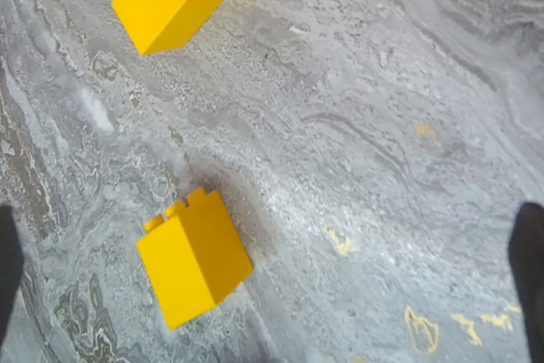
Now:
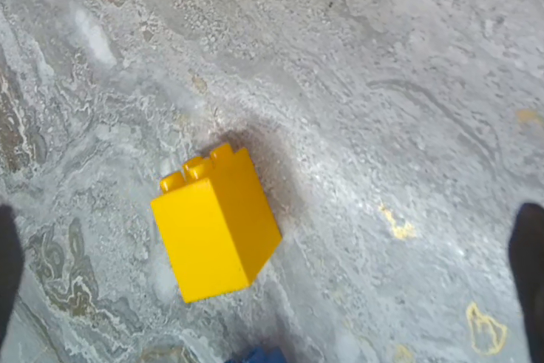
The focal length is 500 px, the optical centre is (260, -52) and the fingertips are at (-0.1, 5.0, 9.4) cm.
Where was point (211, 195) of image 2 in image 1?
[180, 229]
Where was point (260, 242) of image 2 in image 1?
[230, 271]
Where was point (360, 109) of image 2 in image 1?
[298, 143]
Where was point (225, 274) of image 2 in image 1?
[196, 300]
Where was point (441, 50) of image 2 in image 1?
[352, 83]
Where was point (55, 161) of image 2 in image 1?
[75, 224]
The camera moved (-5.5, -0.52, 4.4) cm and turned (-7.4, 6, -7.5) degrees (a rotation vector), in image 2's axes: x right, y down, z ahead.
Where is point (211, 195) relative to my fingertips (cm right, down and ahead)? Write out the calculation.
In image 1: (180, 229)
Lens distortion: small
With the camera's turn undone = (180, 229) rotated by (7.4, -6, 7.5) degrees = (101, 140)
Disparity in x = 101 − 211 = -110 px
Pixels from centre = 101 − 260 = -159 px
Depth = (focal length × move right − pixels from centre × move ahead) ÷ disparity = (500 × (-5.5) − (-159) × 4.4) ÷ (-110) = (-2750 − (-699.6)) ÷ (-110) = -2050.4 ÷ (-110) = 18.6 cm
Right of the camera ≈ -1.8 cm
Down from the camera ≈ 8.6 cm
Offset = (right, down, depth) − fingertips = (-1.8, 8.6, 18.6) − (-0.1, 5.0, 9.4) = (-1.7, 3.6, 9.2) cm
Between the fingers? no
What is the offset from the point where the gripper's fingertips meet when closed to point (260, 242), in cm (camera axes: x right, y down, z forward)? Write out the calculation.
In image 1: (230, 271)
Lens distortion: small
With the camera's turn undone = (230, 271) rotated by (7.4, -6, 7.5) degrees = (145, 181)
Disparity in x = 145 − 260 = -115 px
Pixels from centre = 145 − 260 = -115 px
Depth = (focal length × move right − pixels from centre × move ahead) ÷ disparity = (500 × (-5.5) − (-115) × 4.4) ÷ (-115) = (-2750 − (-506)) ÷ (-115) = -2244 ÷ (-115) = 19.5 cm
Right of the camera ≈ 0.0 cm
Down from the camera ≈ 10.8 cm
Offset = (right, down, depth) − fingertips = (0.0, 10.8, 19.5) − (-0.1, 5.0, 9.4) = (0.1, 5.8, 10.1) cm
Between the fingers? no
